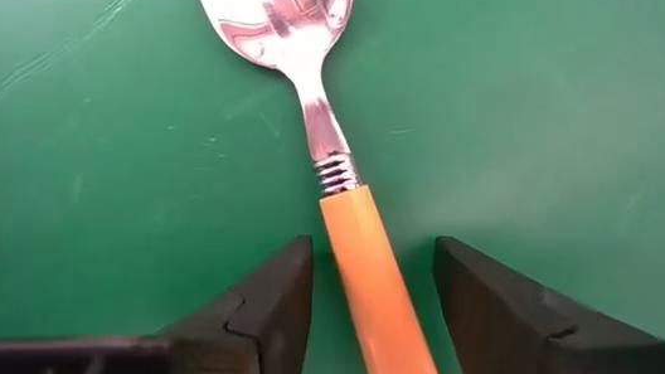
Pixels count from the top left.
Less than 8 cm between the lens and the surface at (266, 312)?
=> yes
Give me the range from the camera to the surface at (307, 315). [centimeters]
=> 9.5 cm
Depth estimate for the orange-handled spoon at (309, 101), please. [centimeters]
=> 10.7 cm
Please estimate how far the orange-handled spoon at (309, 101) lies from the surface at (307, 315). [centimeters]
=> 5.4 cm
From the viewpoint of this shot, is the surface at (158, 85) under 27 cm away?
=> yes
